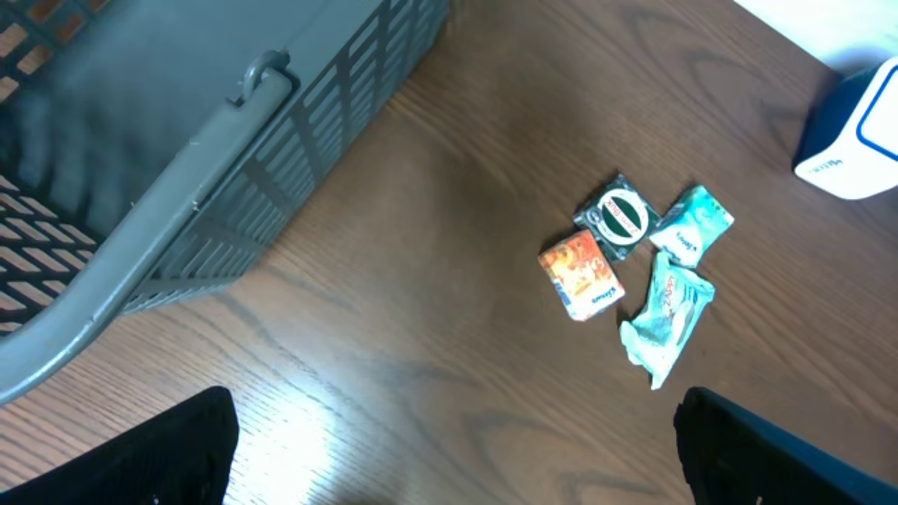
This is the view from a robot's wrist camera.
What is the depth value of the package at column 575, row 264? 43 centimeters
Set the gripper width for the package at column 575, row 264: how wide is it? 5 centimeters
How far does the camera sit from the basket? 15 centimeters
